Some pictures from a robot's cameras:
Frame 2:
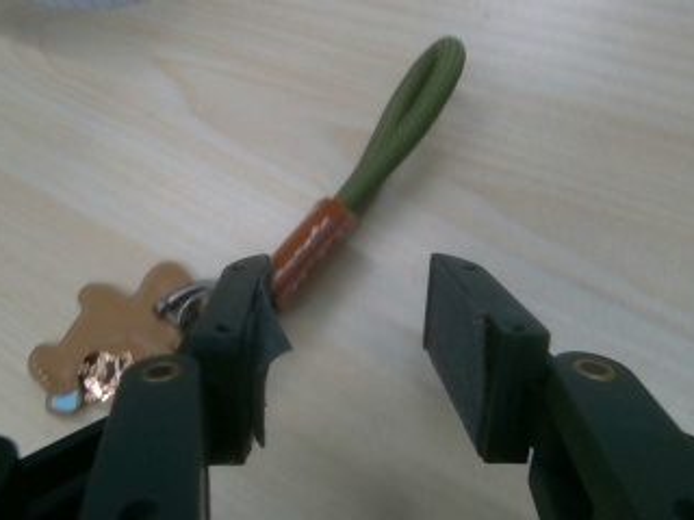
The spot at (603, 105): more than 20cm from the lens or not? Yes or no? no
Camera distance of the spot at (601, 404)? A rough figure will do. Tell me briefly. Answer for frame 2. The camera is 6cm from the spot at (601, 404).
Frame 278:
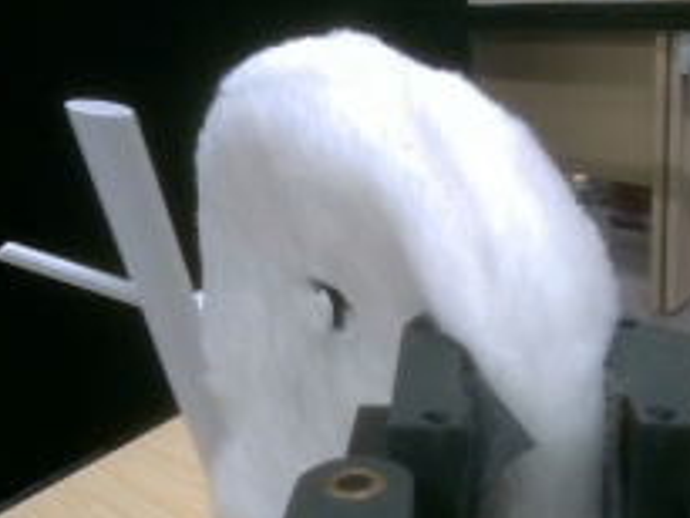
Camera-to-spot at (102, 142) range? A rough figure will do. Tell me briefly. 26cm.
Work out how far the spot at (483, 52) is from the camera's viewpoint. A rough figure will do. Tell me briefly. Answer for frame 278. That's 196cm.
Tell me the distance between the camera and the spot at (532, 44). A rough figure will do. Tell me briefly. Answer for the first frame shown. Somewhere near 16cm.
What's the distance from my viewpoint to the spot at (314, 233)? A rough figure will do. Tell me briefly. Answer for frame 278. I'd estimate 12cm.
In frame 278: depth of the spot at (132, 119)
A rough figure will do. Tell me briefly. Estimated at 26cm.
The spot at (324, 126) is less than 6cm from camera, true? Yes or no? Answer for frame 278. no
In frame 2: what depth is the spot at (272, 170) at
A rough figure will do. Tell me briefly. 15cm from the camera.
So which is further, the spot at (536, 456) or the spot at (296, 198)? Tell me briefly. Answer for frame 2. Looks like the spot at (296, 198).
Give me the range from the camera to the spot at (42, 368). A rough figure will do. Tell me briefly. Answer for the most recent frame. Roughly 114cm from the viewpoint.
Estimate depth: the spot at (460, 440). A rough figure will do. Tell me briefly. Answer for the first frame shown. The camera is 12cm from the spot at (460, 440).
